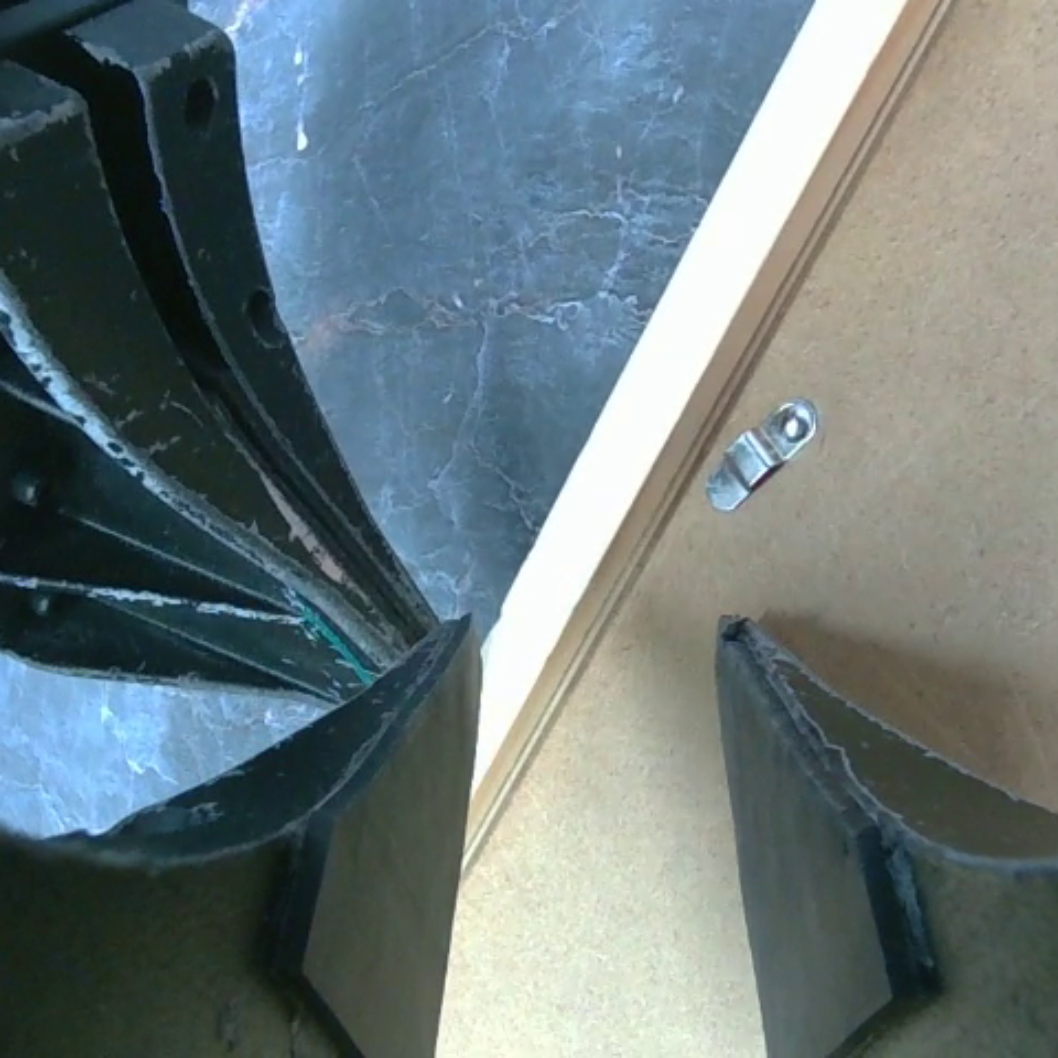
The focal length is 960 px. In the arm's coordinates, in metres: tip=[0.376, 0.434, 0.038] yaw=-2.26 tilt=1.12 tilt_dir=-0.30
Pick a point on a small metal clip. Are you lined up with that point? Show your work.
Small metal clip: pixel (779, 439)
Where the gripper would land, going straight down: (695, 638)
Offset right in the image ≈ 0.017 m
Offset up in the image ≈ 0.034 m
Image right, in the arm's axes = (cos(yaw), sin(yaw)) = (cos(-2.26), sin(-2.26)) = (-0.636, -0.772)
Image up, in the arm's axes = (-sin(yaw), cos(yaw)) = (0.772, -0.636)
Move = offset right * image right + offset up * image up = 0.017 * (-0.636, -0.772) + 0.034 * (0.772, -0.636) = (0.015, -0.035) m
Goal = tip + move = (0.376, 0.434) + (0.015, -0.035) = (0.391, 0.399) m
Distance to move = sqrt(0.015^2 + (-0.035)^2) = 0.038 m
Lined up (within 0.02 m)? 0.038 >= 0.02, so no
